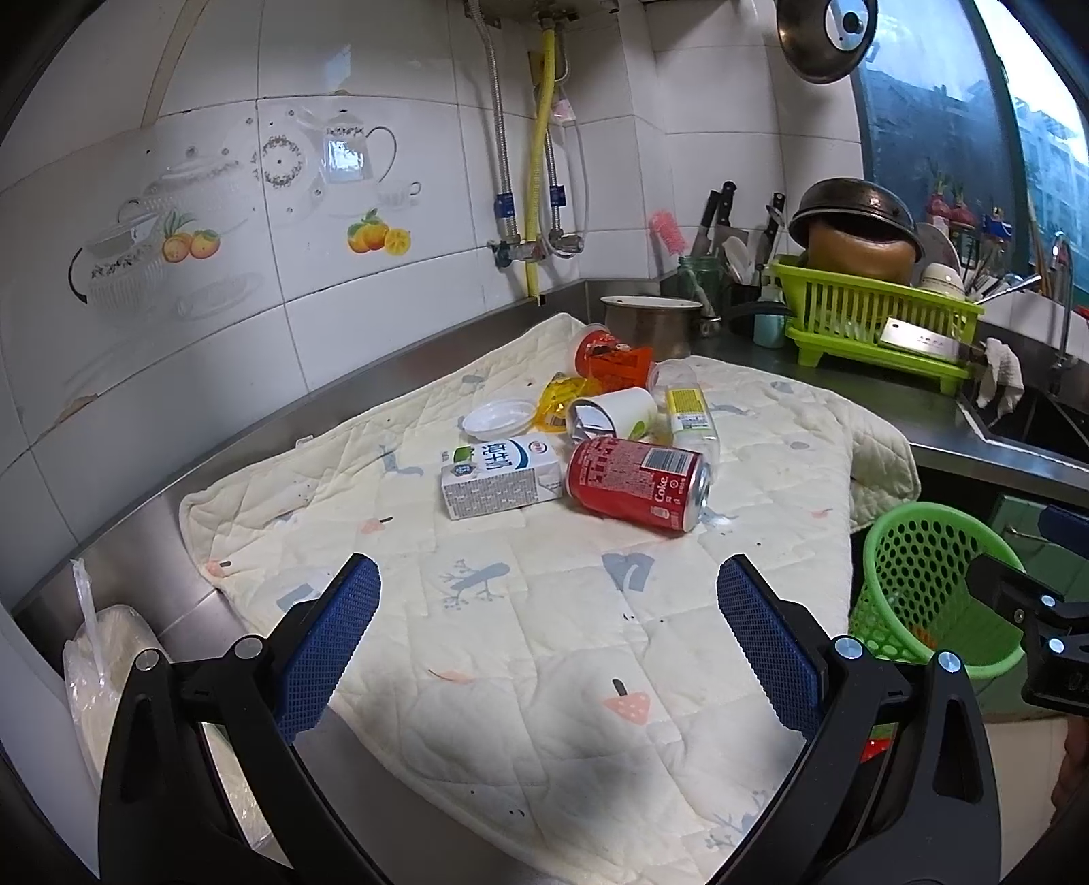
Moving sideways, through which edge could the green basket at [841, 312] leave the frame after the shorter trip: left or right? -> Right.
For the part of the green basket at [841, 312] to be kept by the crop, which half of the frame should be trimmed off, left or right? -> Left.
